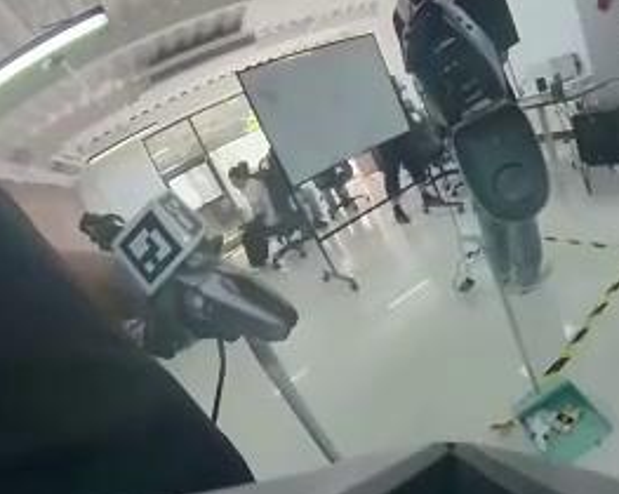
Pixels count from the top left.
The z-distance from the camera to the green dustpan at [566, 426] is 31.6 in.
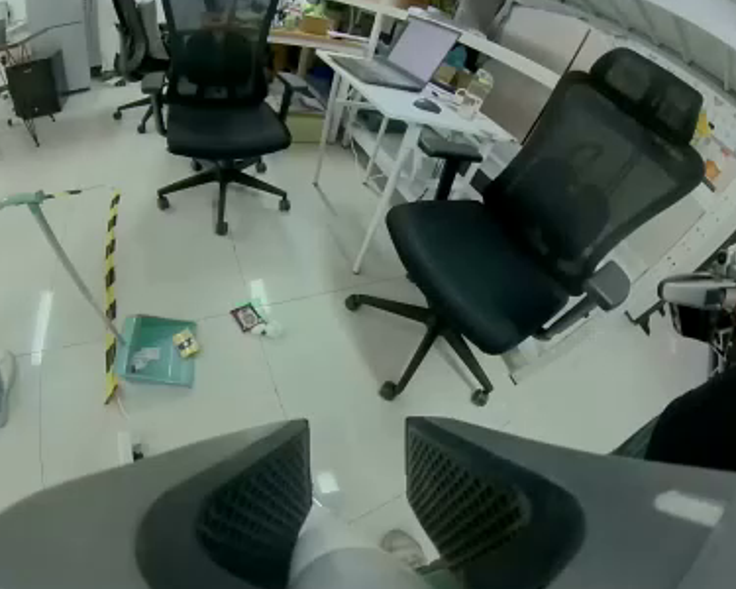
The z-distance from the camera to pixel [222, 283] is 44.3 in.
